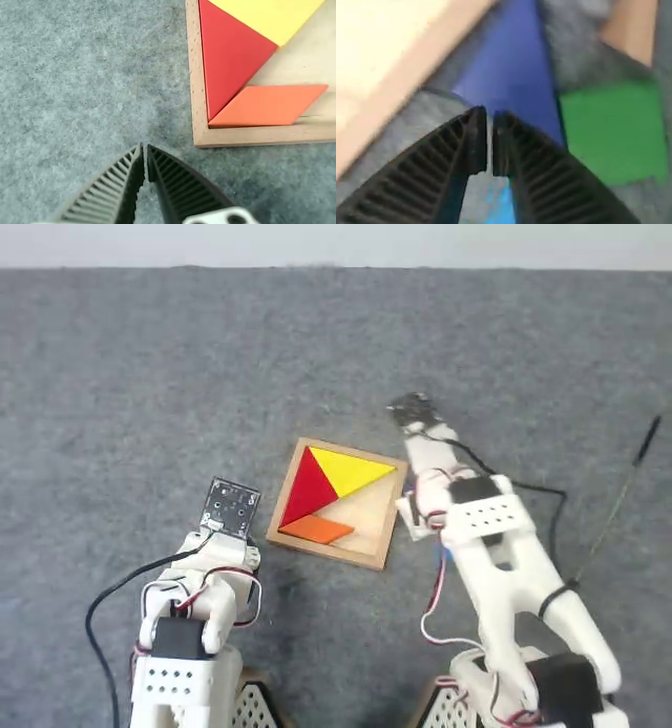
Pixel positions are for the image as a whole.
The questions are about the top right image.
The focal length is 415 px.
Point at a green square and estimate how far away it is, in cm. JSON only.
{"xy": [614, 131], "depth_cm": 15.0}
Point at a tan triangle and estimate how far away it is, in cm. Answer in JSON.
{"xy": [636, 15], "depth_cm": 14.2}
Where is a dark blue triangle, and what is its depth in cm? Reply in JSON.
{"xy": [513, 63], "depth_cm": 14.5}
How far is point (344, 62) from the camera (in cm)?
14.6
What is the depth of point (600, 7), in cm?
15.2
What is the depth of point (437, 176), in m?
0.100
